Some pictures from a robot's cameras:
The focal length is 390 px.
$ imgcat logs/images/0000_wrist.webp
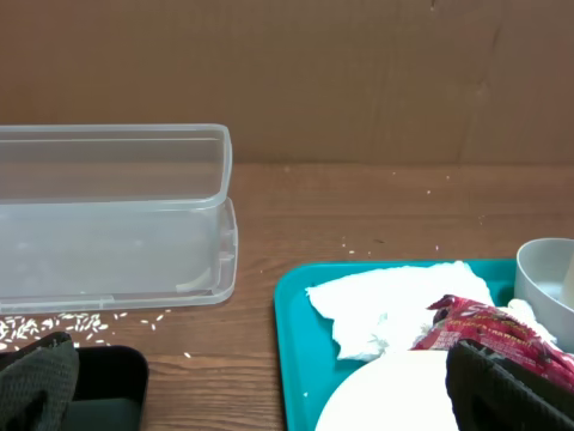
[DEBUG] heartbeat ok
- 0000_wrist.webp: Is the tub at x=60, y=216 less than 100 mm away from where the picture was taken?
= no
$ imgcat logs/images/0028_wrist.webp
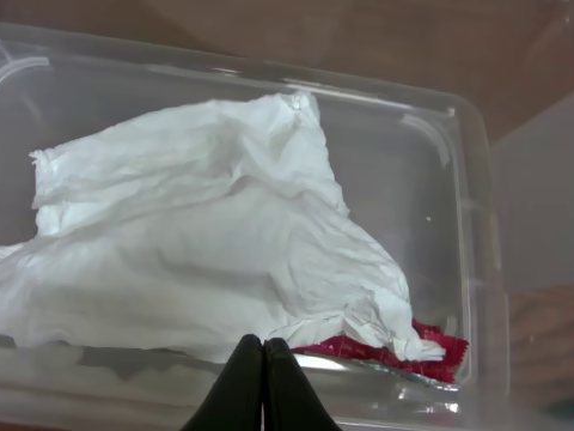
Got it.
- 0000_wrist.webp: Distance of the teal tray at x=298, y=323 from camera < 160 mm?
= no
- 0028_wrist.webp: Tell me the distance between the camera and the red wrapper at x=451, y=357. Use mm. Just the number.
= 158
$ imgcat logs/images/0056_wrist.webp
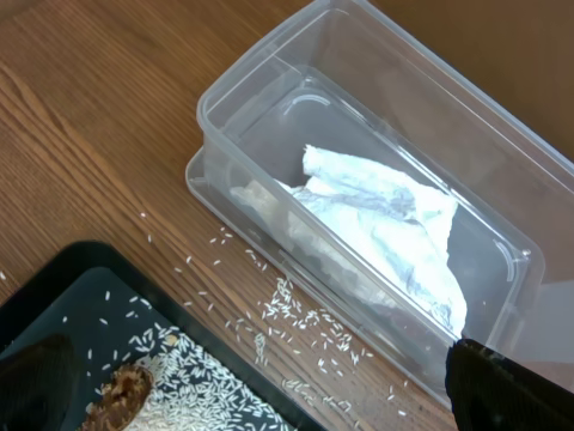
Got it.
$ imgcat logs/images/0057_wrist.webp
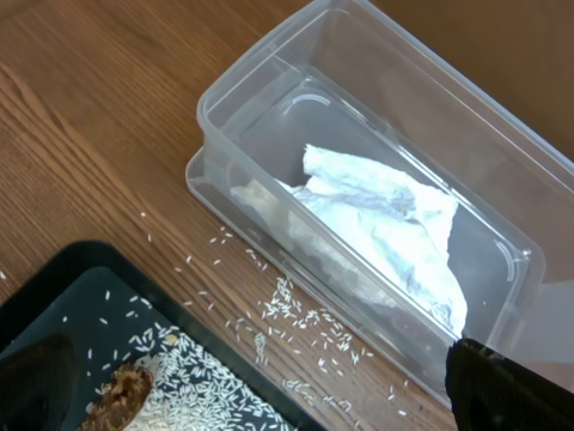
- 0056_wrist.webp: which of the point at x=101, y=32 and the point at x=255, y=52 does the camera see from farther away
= point at x=101, y=32
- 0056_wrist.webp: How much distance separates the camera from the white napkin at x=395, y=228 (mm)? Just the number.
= 302
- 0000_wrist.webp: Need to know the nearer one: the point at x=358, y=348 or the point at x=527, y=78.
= point at x=358, y=348
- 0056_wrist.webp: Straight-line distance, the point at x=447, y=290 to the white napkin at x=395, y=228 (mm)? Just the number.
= 62
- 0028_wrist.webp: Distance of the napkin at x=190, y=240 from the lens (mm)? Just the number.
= 142
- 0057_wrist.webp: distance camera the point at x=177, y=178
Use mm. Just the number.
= 336
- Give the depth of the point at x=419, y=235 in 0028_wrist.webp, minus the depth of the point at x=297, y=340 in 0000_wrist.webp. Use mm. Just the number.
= -78
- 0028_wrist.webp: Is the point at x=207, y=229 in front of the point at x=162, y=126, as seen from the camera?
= yes
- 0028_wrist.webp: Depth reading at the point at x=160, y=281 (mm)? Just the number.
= 138
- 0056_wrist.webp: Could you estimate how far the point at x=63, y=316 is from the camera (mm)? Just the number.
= 273
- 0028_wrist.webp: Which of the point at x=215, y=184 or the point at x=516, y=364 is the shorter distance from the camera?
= point at x=215, y=184
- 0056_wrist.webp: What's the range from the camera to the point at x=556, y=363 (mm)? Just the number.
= 291
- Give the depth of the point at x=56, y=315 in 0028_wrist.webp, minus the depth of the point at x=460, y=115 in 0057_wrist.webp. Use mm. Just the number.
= -210
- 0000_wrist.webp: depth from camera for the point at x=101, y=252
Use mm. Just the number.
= 306
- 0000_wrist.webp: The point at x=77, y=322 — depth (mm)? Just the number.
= 312
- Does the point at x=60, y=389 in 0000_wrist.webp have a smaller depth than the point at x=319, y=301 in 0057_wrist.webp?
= yes
